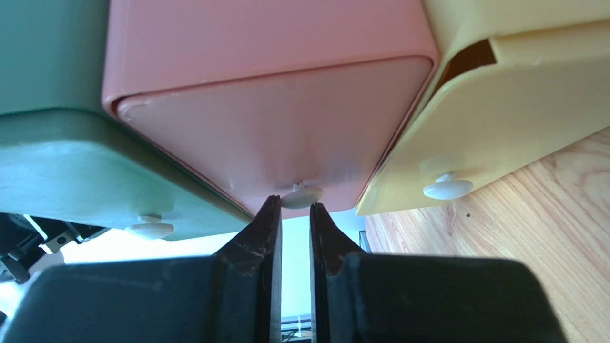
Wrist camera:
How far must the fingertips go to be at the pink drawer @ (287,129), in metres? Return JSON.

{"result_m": 0.069}

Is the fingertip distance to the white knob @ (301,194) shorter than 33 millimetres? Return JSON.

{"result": true}

